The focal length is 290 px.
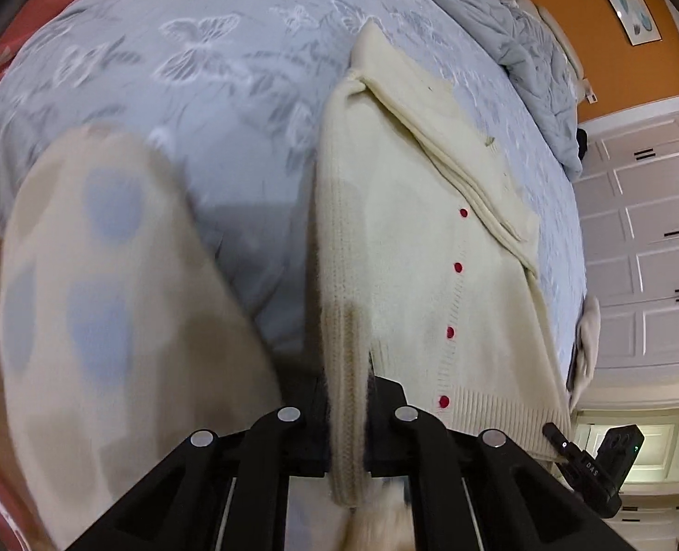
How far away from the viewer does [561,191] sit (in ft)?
3.00

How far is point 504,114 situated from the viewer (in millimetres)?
633

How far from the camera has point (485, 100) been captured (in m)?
0.56

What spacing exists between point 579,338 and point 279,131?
3.646 feet

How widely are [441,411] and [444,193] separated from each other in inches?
9.72

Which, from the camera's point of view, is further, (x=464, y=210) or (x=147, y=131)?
(x=464, y=210)

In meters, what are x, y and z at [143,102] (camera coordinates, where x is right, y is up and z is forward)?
(-0.167, 0.148, 0.167)

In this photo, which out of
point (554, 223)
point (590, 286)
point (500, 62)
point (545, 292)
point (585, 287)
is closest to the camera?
point (545, 292)

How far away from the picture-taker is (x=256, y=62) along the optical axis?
22.9cm

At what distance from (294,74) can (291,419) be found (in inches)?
12.46

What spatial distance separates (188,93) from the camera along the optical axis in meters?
0.19

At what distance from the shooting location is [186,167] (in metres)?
0.19

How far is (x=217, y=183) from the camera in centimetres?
20.1

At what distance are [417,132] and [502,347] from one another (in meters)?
0.29

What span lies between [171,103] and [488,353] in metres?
0.44

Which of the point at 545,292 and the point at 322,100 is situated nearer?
the point at 322,100

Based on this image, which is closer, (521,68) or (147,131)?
(147,131)

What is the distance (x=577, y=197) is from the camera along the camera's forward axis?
1702 millimetres

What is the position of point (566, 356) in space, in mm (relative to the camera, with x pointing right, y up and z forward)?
(718, -250, 667)

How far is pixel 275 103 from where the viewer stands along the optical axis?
236 millimetres

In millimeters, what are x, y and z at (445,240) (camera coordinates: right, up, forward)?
(119, 40, 305)

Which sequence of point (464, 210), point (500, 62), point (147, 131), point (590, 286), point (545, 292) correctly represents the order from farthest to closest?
1. point (590, 286)
2. point (500, 62)
3. point (545, 292)
4. point (464, 210)
5. point (147, 131)

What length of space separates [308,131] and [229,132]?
0.256 feet
